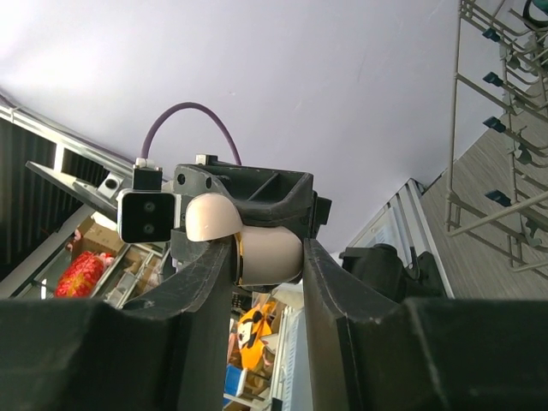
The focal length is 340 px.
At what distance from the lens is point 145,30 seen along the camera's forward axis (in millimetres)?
605

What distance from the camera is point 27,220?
3500mm

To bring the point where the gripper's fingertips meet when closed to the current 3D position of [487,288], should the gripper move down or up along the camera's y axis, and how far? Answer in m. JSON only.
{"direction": "down", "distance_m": 0.085}

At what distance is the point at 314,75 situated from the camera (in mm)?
608

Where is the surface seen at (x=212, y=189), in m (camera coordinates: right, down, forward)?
(-0.039, -0.010, 0.207)

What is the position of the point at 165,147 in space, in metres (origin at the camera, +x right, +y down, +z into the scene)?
(-0.246, -0.129, 0.752)

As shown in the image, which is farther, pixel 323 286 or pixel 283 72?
pixel 283 72

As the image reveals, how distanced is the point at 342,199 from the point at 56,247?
418.4cm

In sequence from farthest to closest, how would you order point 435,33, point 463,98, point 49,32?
point 49,32 → point 463,98 → point 435,33

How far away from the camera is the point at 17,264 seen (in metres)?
3.693

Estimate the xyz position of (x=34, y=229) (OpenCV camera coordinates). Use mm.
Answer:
(-2674, 276, 3686)

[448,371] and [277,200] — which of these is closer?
[448,371]

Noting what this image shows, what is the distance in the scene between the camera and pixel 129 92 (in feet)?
2.237

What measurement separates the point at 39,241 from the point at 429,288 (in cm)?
454.7

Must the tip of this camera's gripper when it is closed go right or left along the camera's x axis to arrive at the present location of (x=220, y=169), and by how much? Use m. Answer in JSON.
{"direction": "left", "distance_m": 0.035}

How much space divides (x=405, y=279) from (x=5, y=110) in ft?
2.846

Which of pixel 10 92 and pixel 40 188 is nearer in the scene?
pixel 10 92

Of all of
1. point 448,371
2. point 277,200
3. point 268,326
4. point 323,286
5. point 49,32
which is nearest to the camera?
point 448,371

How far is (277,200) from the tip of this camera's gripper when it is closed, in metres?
0.055

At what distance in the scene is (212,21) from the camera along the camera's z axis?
1.904ft

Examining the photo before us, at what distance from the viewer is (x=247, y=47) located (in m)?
0.597

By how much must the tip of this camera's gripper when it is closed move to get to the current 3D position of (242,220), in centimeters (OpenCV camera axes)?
(-1.1, -1.1, -0.3)

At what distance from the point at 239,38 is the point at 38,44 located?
1.337 ft

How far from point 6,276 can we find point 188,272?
4628 millimetres

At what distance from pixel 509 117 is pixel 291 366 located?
69.0 cm

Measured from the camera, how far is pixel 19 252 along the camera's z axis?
11.897 ft

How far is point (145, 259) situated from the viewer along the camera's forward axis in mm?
4131
